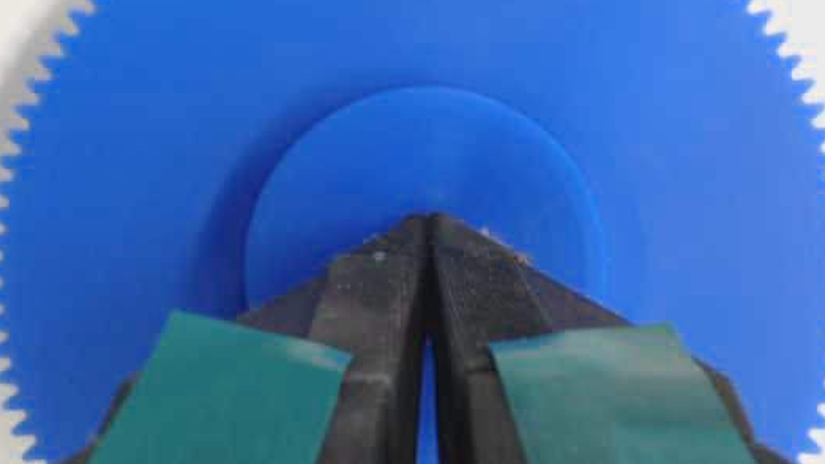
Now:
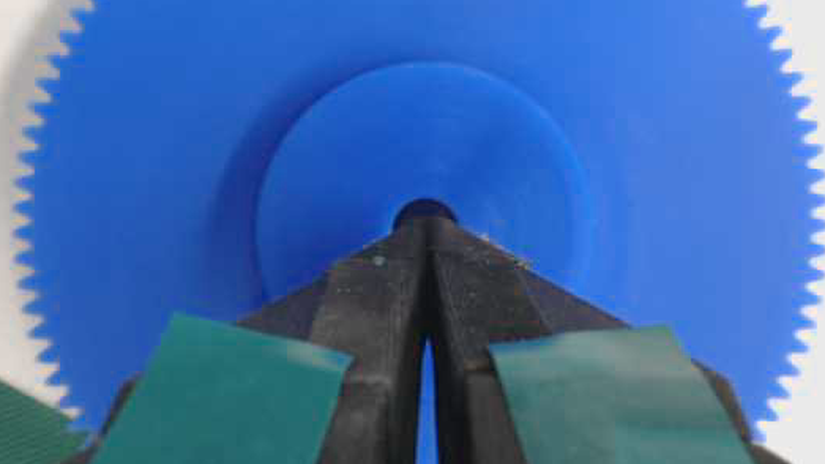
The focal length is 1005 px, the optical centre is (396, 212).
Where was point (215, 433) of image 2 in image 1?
on the gripper
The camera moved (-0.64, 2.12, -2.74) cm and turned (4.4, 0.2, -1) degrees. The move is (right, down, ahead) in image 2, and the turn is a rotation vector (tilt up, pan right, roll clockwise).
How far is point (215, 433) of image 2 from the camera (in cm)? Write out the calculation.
Same point in image 1: it moves with the camera, so can't triangulate
Depth: about 7.5 cm
